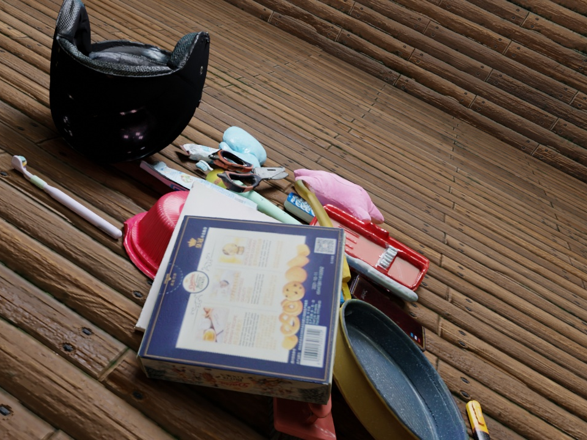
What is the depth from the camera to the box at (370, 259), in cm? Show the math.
Opposite edges: (323, 208), (426, 274)
Physical size across the line of sight ≈ 19.6 cm
Size in the image = √((426 − 323)² + (274 − 208)²) = 122 px
Focal length ≈ 560 px
Depth = focal length × physical size ÷ size in the image = 560 × 19.6 ÷ 122 = 90.0 cm
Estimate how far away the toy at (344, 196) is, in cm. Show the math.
Opposite edges: (295, 178), (382, 215)
Physical size across the line of sight ≈ 17.9 cm
Size in the image = √((382 − 295)² + (215 − 178)²) = 95 px
Depth = focal length × physical size ÷ size in the image = 560 × 17.9 ÷ 95 = 105.5 cm
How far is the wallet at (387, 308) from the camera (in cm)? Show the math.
Opposite edges: (351, 281), (425, 339)
Physical size across the line of sight ≈ 13.2 cm
Size in the image = √((425 − 351)² + (339 − 281)²) = 94 px
Depth = focal length × physical size ÷ size in the image = 560 × 13.2 ÷ 94 = 78.6 cm
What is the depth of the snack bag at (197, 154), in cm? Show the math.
Opposite edges: (180, 145), (216, 152)
Physical size across the line of sight ≈ 6.6 cm
Size in the image = √((216 − 180)² + (152 − 145)²) = 37 px
Depth = focal length × physical size ÷ size in the image = 560 × 6.6 ÷ 37 = 99.9 cm
